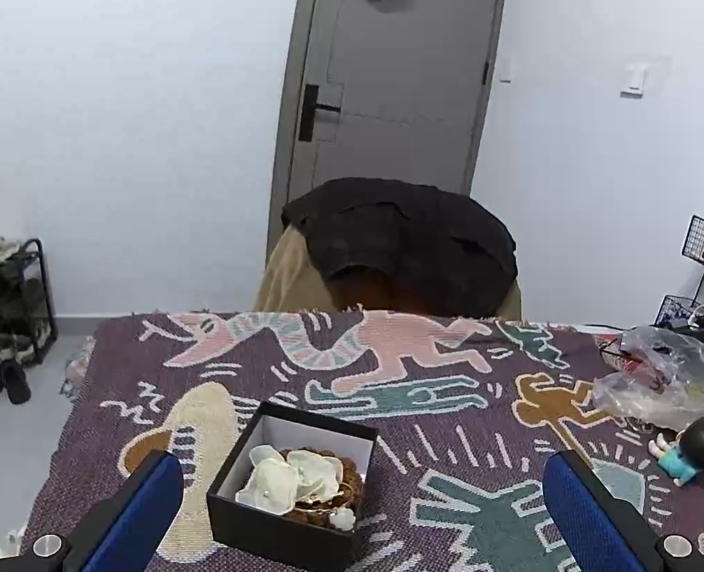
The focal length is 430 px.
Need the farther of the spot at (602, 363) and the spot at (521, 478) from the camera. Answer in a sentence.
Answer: Between the spot at (602, 363) and the spot at (521, 478), the more distant from the lens is the spot at (602, 363).
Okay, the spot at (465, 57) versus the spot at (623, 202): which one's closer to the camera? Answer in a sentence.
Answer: Comparing how far the spot at (465, 57) and the spot at (623, 202) are from the camera, the nearer is the spot at (623, 202).
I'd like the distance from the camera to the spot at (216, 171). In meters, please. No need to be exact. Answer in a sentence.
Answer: The distance from the camera to the spot at (216, 171) is 1.6 metres.
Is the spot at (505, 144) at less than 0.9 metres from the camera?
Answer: Nope
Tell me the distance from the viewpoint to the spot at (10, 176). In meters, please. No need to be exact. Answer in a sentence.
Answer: The distance from the camera to the spot at (10, 176) is 1.4 metres.
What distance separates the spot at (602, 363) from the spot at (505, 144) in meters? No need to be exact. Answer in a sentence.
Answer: The straight-line distance between the spot at (602, 363) and the spot at (505, 144) is 1.3 metres.
